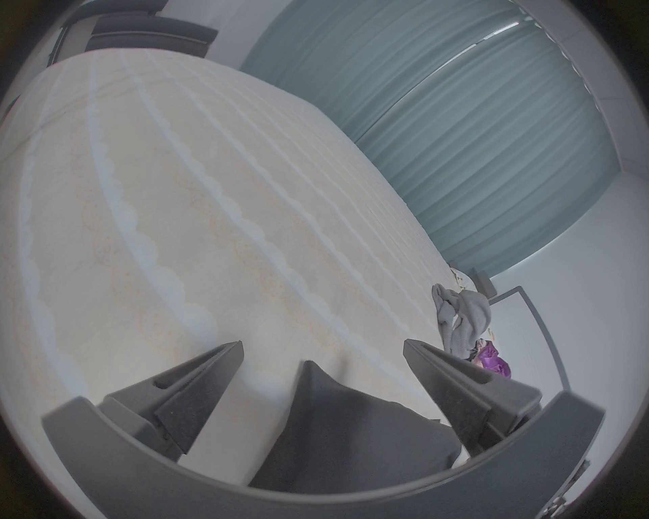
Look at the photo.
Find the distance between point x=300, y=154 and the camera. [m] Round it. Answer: Approx. 0.29 meters
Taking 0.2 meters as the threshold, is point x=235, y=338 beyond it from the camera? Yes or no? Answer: No
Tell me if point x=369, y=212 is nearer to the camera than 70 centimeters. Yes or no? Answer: Yes
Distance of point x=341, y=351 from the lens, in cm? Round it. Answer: Approx. 14 centimeters
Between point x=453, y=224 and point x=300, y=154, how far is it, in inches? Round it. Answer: Approx. 57 inches
